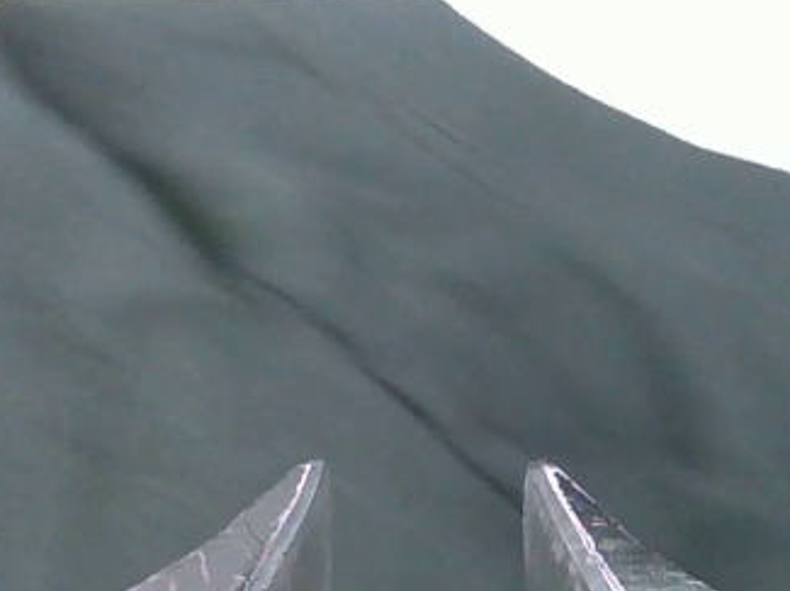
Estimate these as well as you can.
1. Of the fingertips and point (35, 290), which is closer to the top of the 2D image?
Point (35, 290).
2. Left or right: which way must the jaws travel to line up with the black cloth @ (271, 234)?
Left.
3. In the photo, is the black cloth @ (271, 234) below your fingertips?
No.
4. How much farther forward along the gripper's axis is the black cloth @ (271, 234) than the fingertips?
7.4 centimeters.
